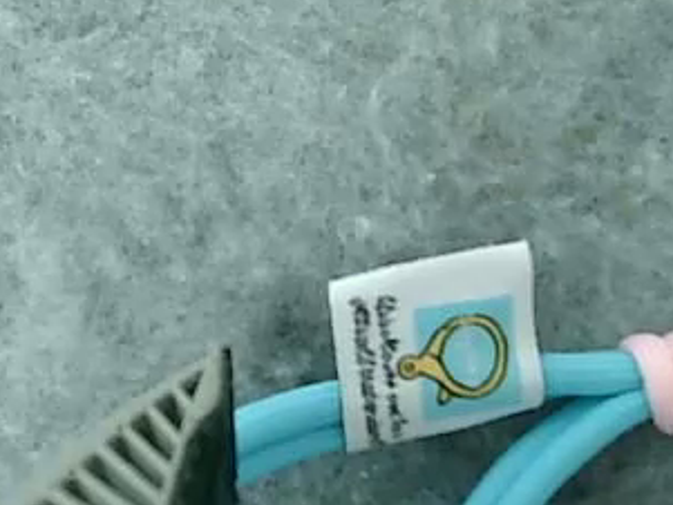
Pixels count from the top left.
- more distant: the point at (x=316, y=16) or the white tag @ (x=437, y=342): The point at (x=316, y=16)
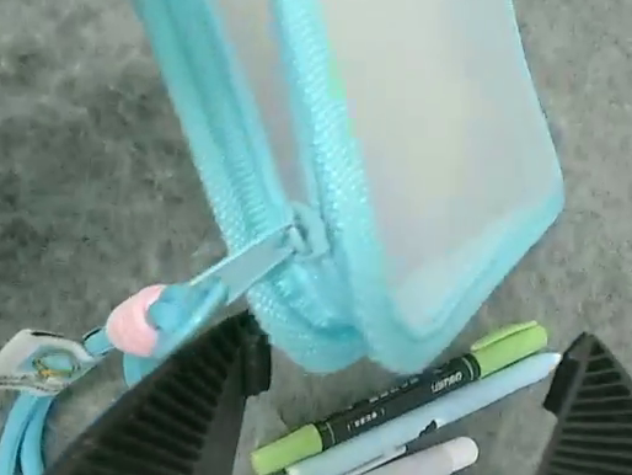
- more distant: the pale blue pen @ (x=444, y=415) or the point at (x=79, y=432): The pale blue pen @ (x=444, y=415)
